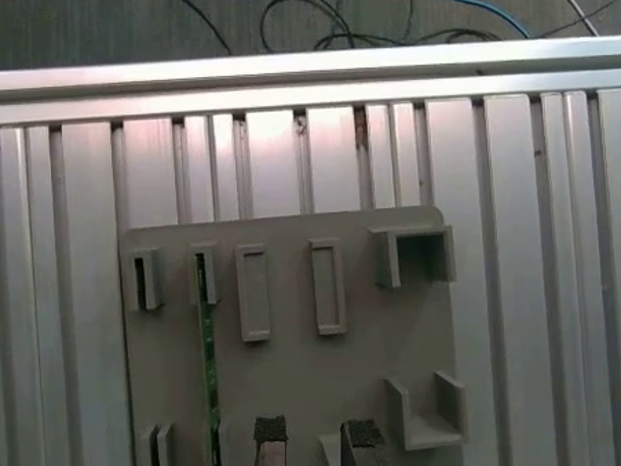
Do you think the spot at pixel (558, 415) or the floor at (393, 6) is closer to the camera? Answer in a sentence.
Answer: Of the spot at pixel (558, 415) and the floor at (393, 6), the lower depth value goes to the spot at pixel (558, 415).
